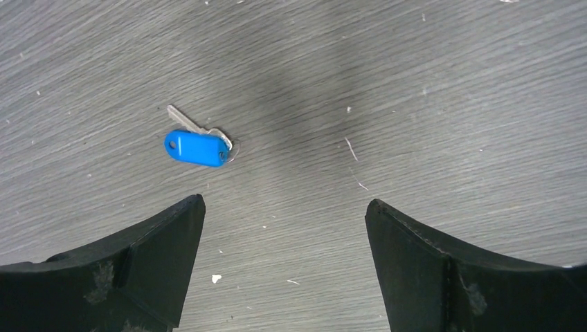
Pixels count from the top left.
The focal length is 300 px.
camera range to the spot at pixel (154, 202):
23.2cm.
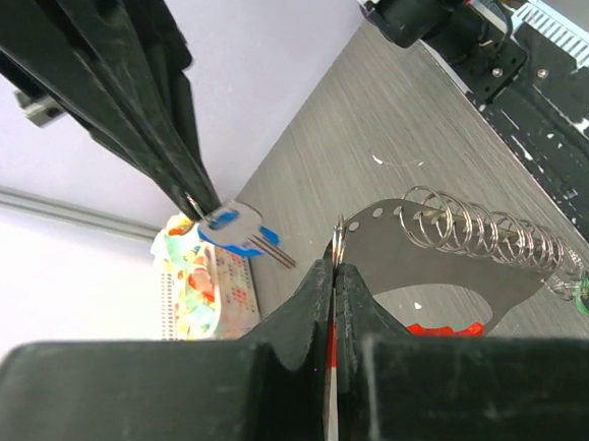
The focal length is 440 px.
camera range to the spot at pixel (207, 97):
86.6cm.
